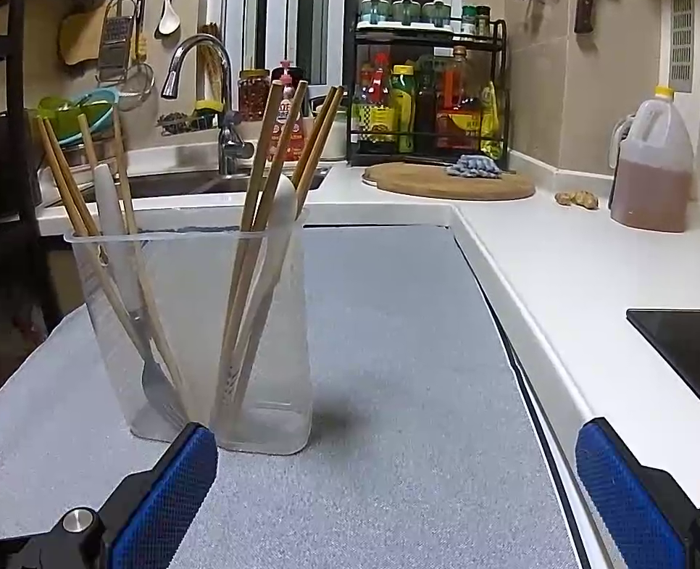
[request] Between pixel x=65, y=377 and pixel x=676, y=244, how much farther out is the latter in inches?
[reply] About 7.6 in.
[request] What's the distance to pixel x=96, y=132 from the camera position in inches?
[reply] About 41.5 in.
[request] distance camera pixel x=322, y=243
Give it in inches.
[reply] About 25.7 in.
[request] What's the range from the camera to pixel x=98, y=246 in inches?
[reply] About 9.3 in.
